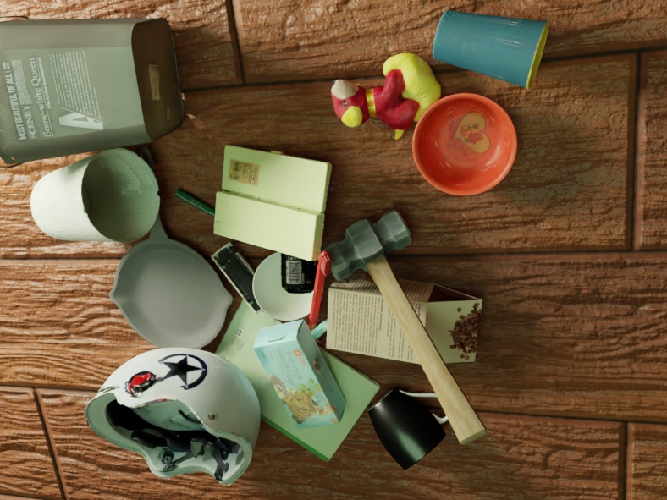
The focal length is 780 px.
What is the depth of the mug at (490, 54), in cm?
92.9
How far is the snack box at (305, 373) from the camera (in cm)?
116.7
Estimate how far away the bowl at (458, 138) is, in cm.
99.1
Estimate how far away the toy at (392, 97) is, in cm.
100.1
